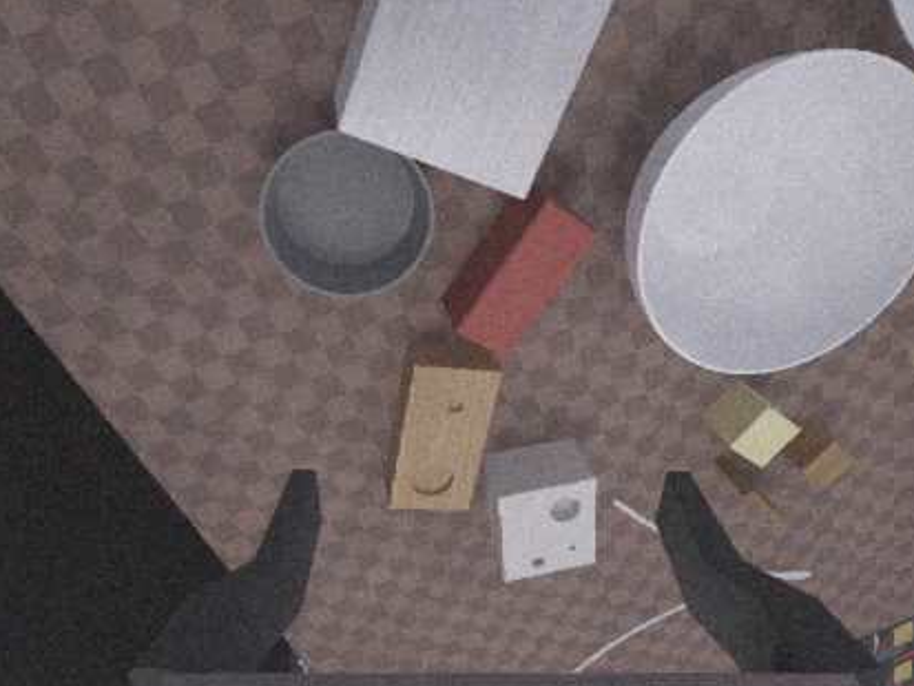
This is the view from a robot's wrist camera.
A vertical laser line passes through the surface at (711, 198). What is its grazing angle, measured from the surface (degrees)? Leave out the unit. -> 90
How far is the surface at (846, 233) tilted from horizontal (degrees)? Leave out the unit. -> 59
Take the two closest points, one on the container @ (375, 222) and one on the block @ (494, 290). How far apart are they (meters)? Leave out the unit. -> 0.032
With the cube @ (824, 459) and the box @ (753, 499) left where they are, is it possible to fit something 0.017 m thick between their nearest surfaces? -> yes
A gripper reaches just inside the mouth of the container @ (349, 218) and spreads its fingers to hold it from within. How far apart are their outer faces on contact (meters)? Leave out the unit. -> 0.075
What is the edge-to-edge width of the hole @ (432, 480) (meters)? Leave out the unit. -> 0.025
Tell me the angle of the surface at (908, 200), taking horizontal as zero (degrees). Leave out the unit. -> 76
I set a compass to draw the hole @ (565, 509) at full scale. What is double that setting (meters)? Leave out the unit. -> 0.020
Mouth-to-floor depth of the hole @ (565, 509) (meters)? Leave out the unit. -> 0.010
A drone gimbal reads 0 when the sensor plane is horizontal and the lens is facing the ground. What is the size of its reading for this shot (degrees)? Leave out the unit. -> 30
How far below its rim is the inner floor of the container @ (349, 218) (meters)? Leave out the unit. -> 0.027
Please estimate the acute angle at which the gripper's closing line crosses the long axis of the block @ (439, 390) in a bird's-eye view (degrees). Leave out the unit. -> 80
